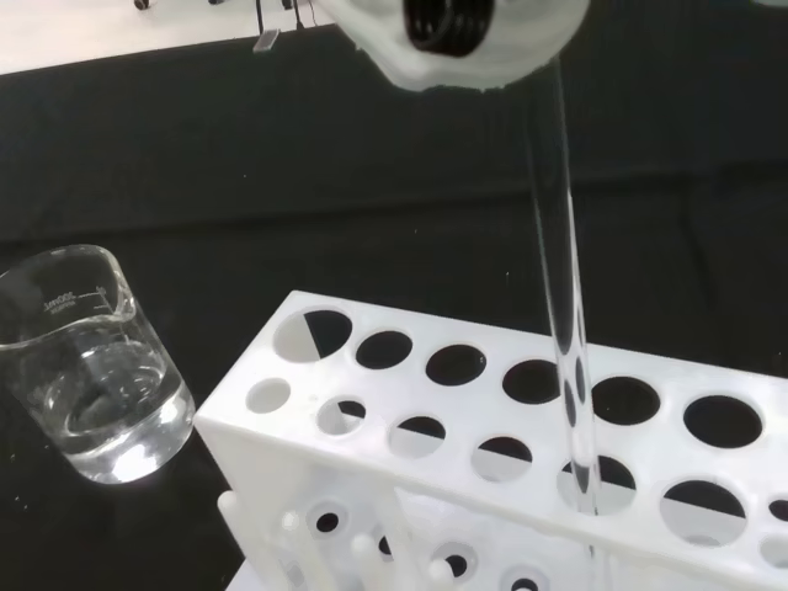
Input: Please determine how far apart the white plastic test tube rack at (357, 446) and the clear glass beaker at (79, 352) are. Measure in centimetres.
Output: roughly 14.5 cm
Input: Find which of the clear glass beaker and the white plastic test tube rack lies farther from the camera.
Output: the clear glass beaker
